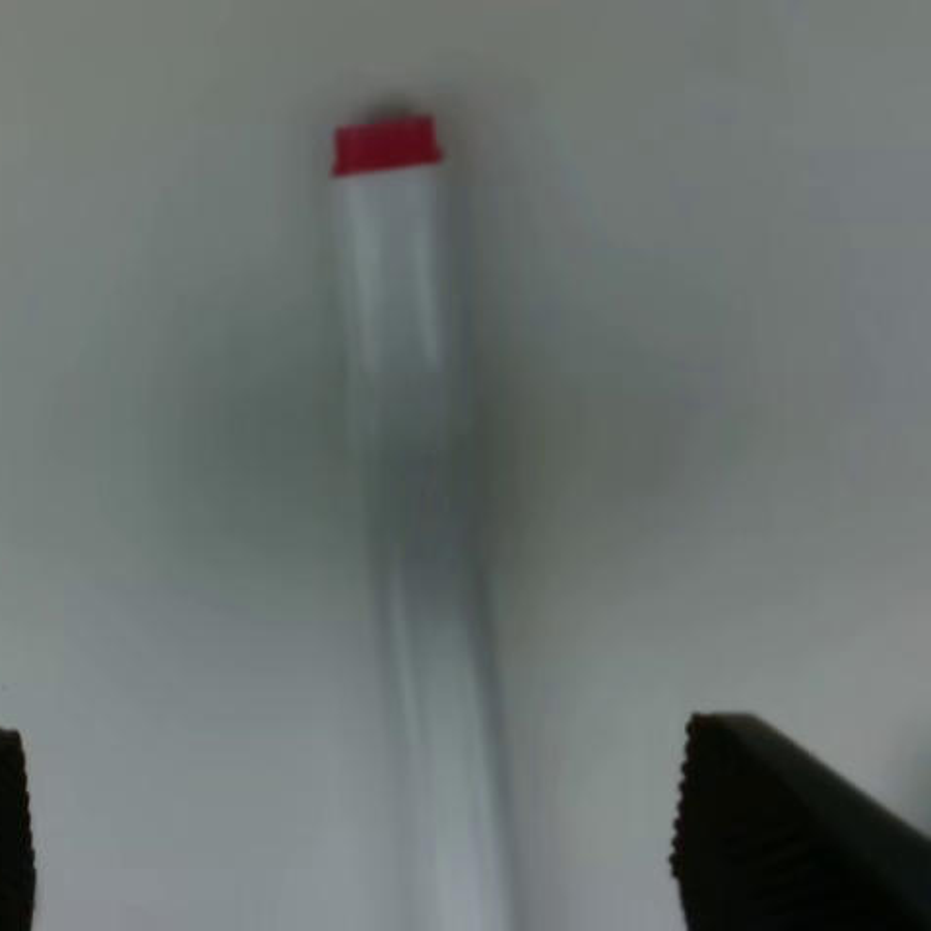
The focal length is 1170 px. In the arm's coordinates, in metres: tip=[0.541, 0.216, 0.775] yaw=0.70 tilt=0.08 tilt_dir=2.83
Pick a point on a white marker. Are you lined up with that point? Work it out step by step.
White marker: at (414, 542)
Spot straight below the gripper: (356, 575)
Offset right in the picture ≈ 0.008 m
Offset up in the picture ≈ 0.006 m
Picture right, in the arm's axes = (cos(yaw), sin(yaw)) = (cos(0.70), sin(0.70)) = (0.765, 0.644)
Picture up, in the arm's axes = (-sin(yaw), cos(yaw)) = (-0.644, 0.765)
Move = offset right * picture right + offset up * picture up = 0.008 * (0.765, 0.644) + 0.006 * (-0.644, 0.765) = (0.002, 0.010) m
New position = tip + move = (0.541, 0.216) + (0.002, 0.010) = (0.543, 0.226) m
Distance to move = sqrt(0.002^2 + 0.010^2) = 0.010 m
Lined up (within 0.02 m)? 0.010 < 0.02, so yes
